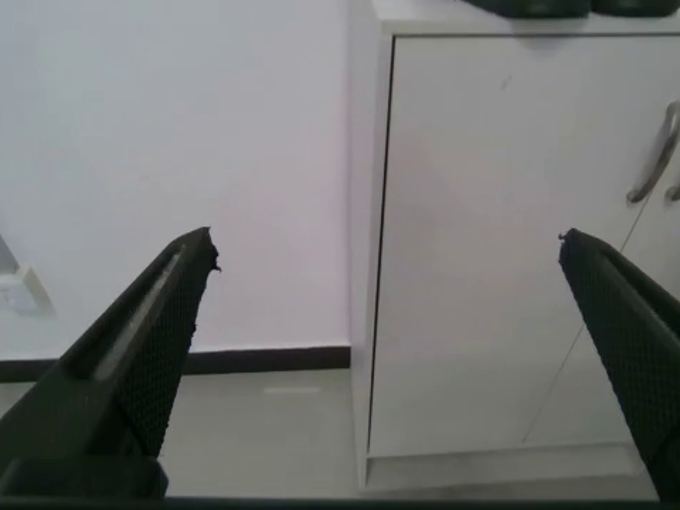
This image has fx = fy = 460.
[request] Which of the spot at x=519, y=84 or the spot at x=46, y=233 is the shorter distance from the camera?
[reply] the spot at x=519, y=84
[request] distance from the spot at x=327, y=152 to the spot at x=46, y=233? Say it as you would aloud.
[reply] thirty-nine centimetres
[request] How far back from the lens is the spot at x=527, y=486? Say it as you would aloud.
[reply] seventy-three centimetres
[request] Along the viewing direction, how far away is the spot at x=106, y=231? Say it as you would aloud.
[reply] sixty-three centimetres
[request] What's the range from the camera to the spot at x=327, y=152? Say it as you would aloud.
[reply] fifty-eight centimetres
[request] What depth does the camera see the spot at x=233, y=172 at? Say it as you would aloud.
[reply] fifty-nine centimetres
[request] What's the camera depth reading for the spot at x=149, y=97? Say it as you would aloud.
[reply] fifty-three centimetres
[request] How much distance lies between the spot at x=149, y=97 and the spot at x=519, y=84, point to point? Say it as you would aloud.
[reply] forty-one centimetres
